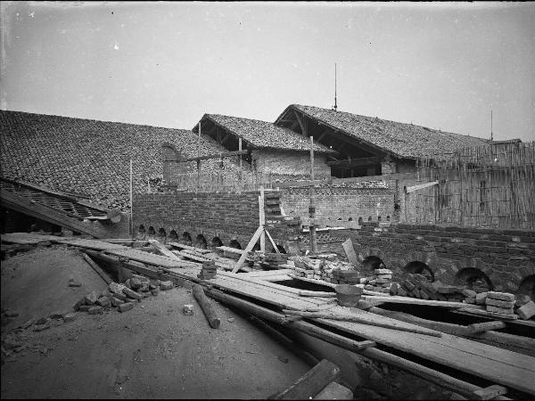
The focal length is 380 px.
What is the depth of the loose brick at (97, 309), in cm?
485.9
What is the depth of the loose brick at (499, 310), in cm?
478.9
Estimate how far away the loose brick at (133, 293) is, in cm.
547.3
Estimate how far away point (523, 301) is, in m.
4.957
